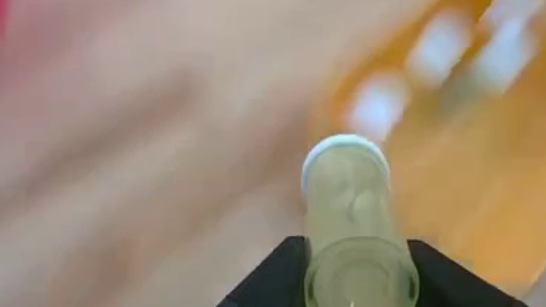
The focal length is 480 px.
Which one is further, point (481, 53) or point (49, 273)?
point (481, 53)

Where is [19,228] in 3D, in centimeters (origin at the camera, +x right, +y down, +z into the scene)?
(-12.7, 3.8, 25.0)

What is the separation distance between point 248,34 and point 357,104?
8.1cm

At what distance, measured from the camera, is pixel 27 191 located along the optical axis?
0.255 meters

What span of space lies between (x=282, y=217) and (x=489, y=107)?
0.553ft

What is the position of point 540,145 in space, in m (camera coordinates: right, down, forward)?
(0.187, -0.006, 0.318)

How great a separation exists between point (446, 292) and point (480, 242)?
0.218m

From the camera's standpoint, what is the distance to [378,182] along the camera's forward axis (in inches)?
4.73

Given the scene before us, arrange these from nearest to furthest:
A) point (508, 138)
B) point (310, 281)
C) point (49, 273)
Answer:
point (310, 281), point (49, 273), point (508, 138)

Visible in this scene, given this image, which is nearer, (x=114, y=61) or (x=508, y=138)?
(x=114, y=61)

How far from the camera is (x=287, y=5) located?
0.314 m

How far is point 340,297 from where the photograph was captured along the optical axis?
8.7cm

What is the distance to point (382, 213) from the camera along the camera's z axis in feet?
0.325

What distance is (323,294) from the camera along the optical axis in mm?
88

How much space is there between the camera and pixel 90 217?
25.8cm

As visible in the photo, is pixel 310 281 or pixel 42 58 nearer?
pixel 310 281

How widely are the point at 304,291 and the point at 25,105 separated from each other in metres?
0.232

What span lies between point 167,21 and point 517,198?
23.9cm

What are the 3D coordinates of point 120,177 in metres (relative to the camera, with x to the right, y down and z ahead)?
(-0.082, 0.013, 0.266)

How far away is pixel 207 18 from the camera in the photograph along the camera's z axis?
0.986 ft

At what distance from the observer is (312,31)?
313 millimetres

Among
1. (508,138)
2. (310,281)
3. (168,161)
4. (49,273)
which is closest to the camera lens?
(310,281)

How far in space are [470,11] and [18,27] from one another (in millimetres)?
294
